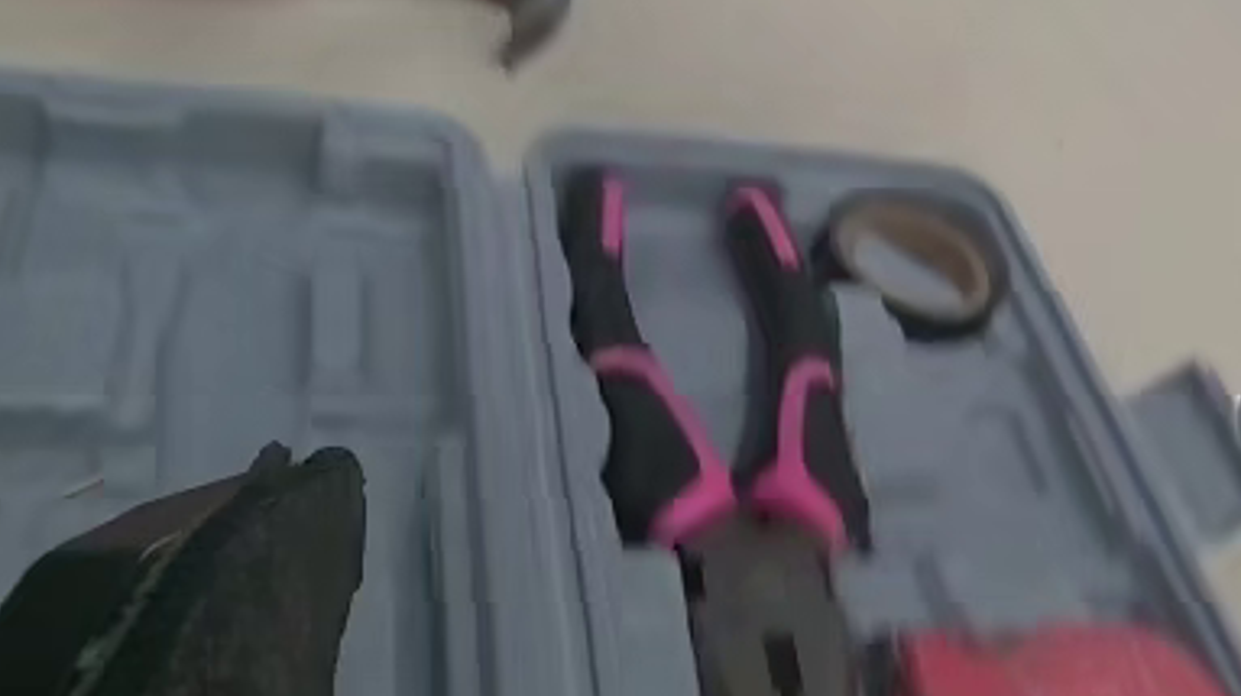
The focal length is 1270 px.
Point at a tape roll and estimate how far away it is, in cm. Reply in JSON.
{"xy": [925, 254], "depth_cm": 31.0}
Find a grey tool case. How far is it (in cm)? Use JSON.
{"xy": [46, 302], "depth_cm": 23.0}
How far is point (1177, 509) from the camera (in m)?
0.25
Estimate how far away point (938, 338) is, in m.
0.29
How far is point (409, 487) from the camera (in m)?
0.22
